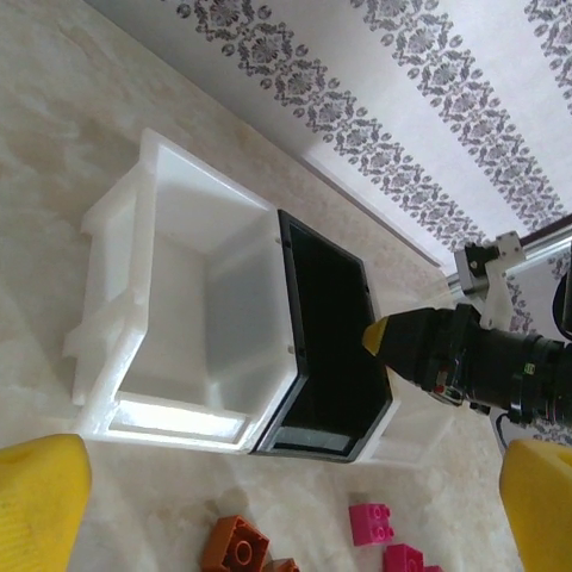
Would pushing the pink lego near (371, 522) toward the orange lego near (237, 546) send it rightward in this image?

no

Suppose the pink lego near (371, 522) is rotated so it points at the orange lego near (237, 546). Does it then point right or left in the camera's view?

left

